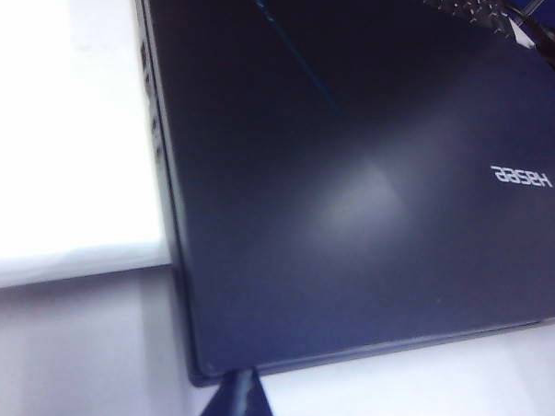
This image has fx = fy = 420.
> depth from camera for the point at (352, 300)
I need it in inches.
I'd say 5.2 inches.
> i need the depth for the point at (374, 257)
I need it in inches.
That's 5.7 inches.
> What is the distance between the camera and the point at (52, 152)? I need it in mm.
Close to 131 millimeters.
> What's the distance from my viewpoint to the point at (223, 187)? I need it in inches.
Approximately 5.3 inches.
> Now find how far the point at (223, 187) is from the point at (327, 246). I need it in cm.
Close to 4.0 centimeters.
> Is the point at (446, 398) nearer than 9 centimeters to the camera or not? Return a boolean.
false
